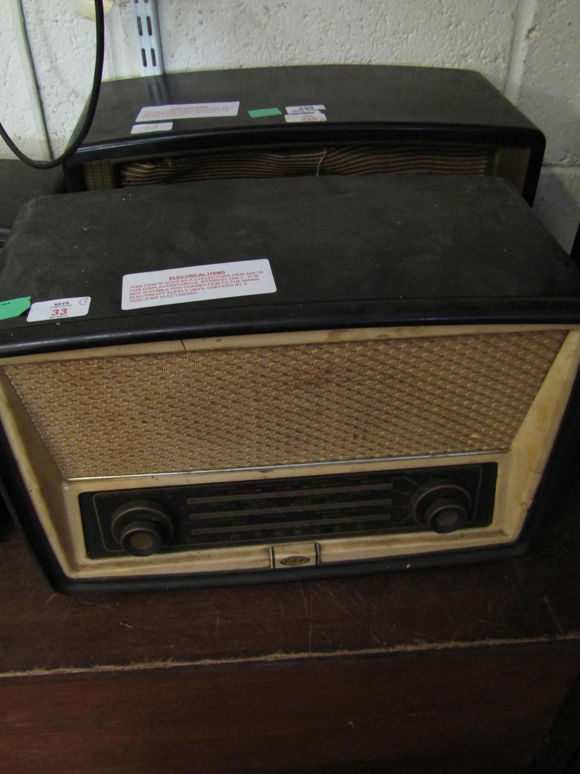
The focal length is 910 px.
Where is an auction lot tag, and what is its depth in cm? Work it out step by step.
Location: (196, 284)
Edges: (122, 292), (271, 275)
Size in pixels = √((271 − 122)² + (292 − 275)²) = 150 px
Actual size ≈ 11.9 cm
Distance = focal length × actual size ÷ size in pixels = 910 × 11.9 ÷ 150 = 72.2 cm
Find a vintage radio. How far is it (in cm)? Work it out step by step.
Location: (305, 127)
Edges: (88, 135), (533, 127)
Size in pixels = √((533 − 88)² + (135 − 127)²) = 445 px
Actual size ≈ 45.0 cm
Distance = focal length × actual size ÷ size in pixels = 910 × 45.0 ÷ 445 = 92.0 cm
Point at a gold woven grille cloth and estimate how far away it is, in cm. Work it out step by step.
Location: (305, 165)
Edges: (119, 171), (487, 159)
Size in pixels = √((487 − 119)² + (171 − 159)²) = 368 px
Actual size ≈ 37.3 cm
Distance = focal length × actual size ÷ size in pixels = 910 × 37.3 ÷ 368 = 92.2 cm
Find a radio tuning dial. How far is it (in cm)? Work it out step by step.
Location: (141, 527)
Edges: (111, 527), (172, 526)
Size in pixels = √((172 − 111)² + (527 − 526)²) = 61 px
Actual size ≈ 5.5 cm
Distance = focal length × actual size ÷ size in pixels = 910 × 5.5 ÷ 61 = 82.0 cm
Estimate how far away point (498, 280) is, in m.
0.734
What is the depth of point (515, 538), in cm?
87.7
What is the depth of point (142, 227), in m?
0.802
